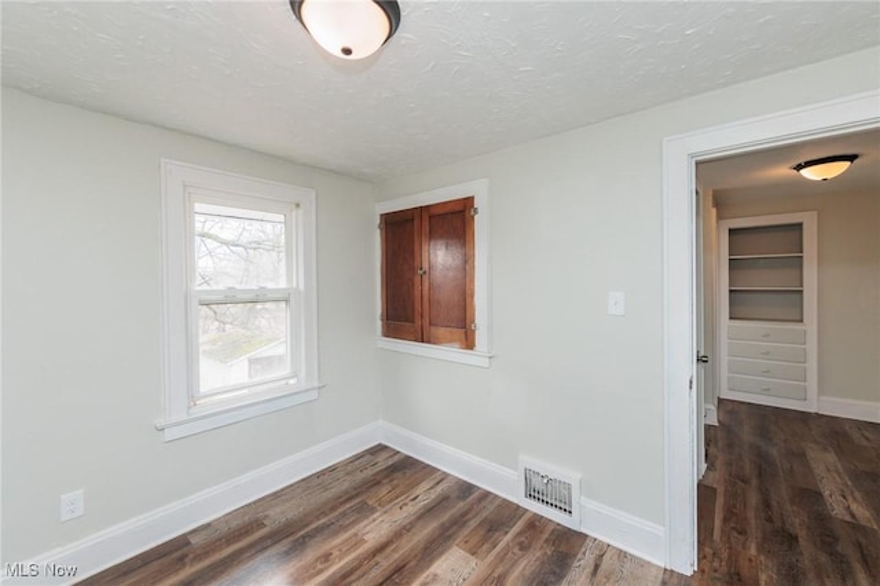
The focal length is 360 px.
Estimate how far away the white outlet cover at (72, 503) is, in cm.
171.3
